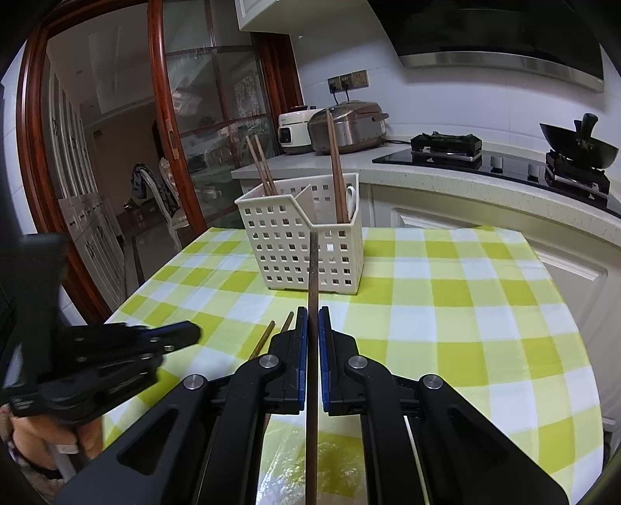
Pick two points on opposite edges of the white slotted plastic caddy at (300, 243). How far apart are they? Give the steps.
Physical size ~ 16.3 cm
Edge pixels: (296, 178), (303, 290)
Size in pixels = sqrt((303 - 296)**2 + (290 - 178)**2) = 112 px
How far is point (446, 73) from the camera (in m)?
0.67
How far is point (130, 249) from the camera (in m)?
3.13
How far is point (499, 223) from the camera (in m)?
0.40
